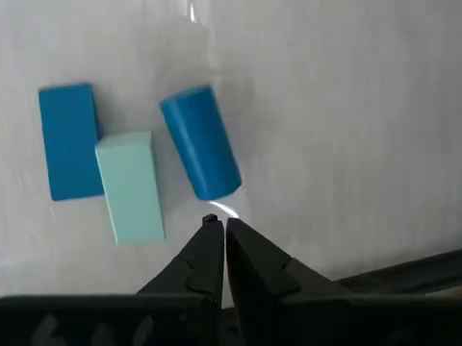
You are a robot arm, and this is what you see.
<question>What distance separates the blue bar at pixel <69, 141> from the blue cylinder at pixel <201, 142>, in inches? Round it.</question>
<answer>3 inches</answer>
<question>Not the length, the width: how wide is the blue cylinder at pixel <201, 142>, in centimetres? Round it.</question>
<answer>3 centimetres</answer>
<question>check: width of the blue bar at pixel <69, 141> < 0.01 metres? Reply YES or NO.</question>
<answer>NO</answer>
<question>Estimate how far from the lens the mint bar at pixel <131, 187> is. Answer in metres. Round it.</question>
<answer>0.17 metres</answer>
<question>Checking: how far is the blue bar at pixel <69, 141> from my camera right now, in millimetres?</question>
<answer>169 millimetres</answer>
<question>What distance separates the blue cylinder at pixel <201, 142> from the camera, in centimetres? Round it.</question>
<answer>16 centimetres</answer>
